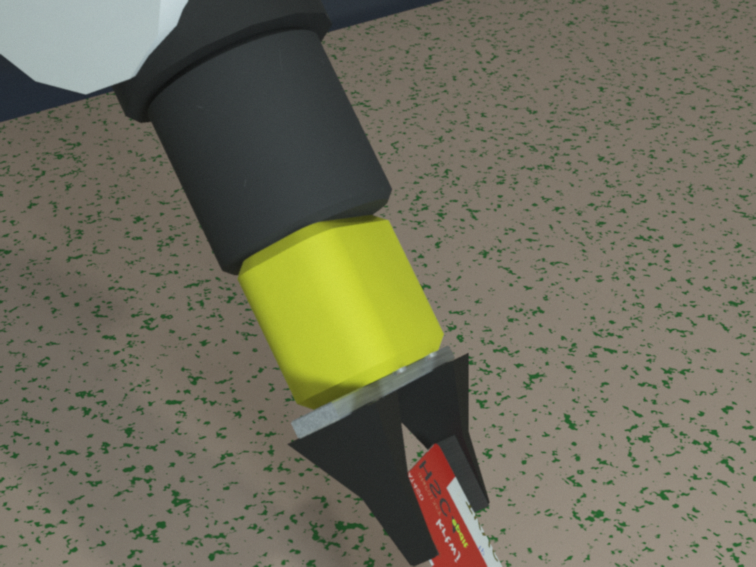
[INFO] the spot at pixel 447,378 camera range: 0.48 meters
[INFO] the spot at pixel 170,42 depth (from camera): 0.43 meters
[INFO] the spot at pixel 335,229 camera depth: 0.43 meters
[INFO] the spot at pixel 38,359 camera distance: 0.73 meters
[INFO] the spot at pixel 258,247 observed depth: 0.44 meters
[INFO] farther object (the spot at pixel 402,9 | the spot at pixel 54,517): The spot at pixel 402,9
